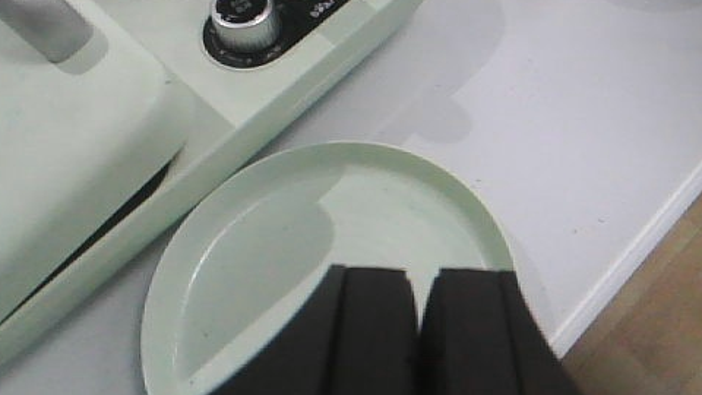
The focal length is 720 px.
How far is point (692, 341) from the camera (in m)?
1.164
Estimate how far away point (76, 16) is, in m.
0.306
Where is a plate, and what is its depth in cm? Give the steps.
Pixel: (353, 204)
Edge pixels: (143, 318), (464, 184)
Size in pixels = √((464 - 143)² + (318 - 184)²) = 348 px
Physical size ≈ 17.2 cm
Distance from the camera = focal length × physical size / size in pixels = 720 × 17.2 / 348 = 35.6 cm
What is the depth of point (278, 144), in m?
0.414
